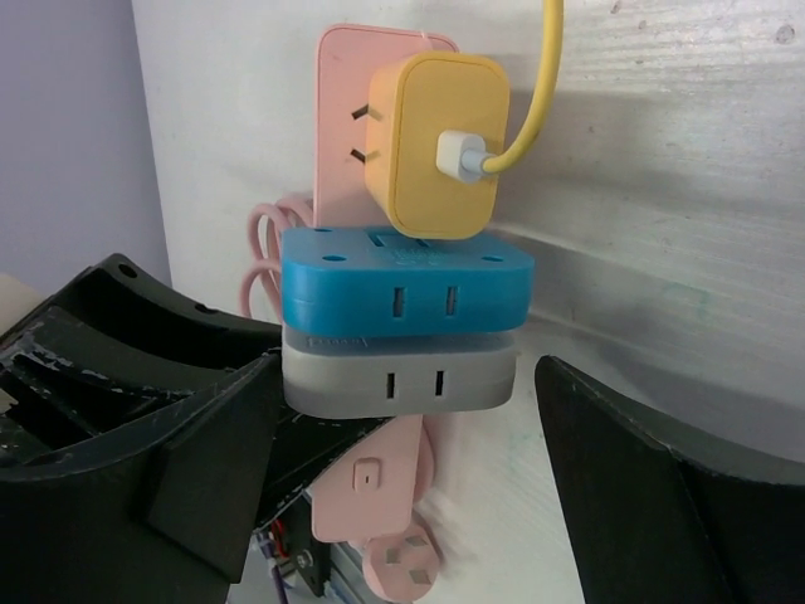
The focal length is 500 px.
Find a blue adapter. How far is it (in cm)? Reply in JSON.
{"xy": [372, 282], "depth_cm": 11.6}
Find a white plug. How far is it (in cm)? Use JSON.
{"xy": [462, 154], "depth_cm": 11.7}
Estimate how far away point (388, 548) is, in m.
0.241
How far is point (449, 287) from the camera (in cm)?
12.1
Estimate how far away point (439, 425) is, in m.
0.231
